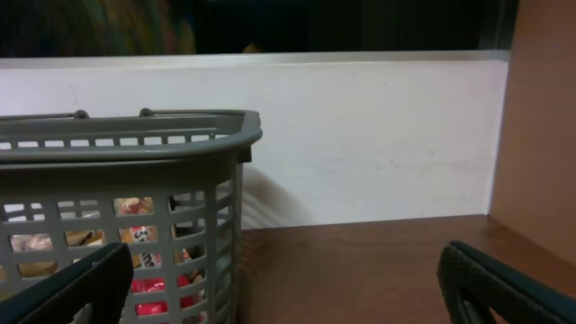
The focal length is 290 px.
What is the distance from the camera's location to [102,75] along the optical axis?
0.564 m

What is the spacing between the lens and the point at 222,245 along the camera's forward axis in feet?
0.812

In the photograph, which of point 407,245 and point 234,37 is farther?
point 234,37

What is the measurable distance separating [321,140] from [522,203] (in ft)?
1.434

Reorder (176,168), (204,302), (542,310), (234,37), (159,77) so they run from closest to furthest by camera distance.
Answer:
(542,310), (176,168), (204,302), (159,77), (234,37)

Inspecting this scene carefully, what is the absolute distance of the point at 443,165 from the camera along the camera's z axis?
2.168 feet

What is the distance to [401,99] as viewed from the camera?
0.617 m

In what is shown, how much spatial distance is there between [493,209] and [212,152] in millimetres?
736

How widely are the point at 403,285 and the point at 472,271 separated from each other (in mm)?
445

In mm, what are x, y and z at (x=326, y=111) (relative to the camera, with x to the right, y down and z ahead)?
(85, -104, 612)

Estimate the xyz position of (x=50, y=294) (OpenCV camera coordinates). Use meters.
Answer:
(-0.050, 0.029, 0.062)

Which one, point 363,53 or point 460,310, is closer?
point 460,310

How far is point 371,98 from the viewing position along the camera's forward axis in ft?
2.007

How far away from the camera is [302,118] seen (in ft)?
2.008

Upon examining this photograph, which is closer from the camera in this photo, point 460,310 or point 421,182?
point 460,310

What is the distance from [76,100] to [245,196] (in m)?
0.388

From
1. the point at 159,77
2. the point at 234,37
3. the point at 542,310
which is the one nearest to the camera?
the point at 542,310

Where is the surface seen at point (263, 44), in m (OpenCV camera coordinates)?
(-0.050, -0.264, 0.660)

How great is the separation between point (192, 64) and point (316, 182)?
0.356m

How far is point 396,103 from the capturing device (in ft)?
2.028

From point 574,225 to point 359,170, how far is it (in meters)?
0.379

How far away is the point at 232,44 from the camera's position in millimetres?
657

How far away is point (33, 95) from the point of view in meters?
0.564
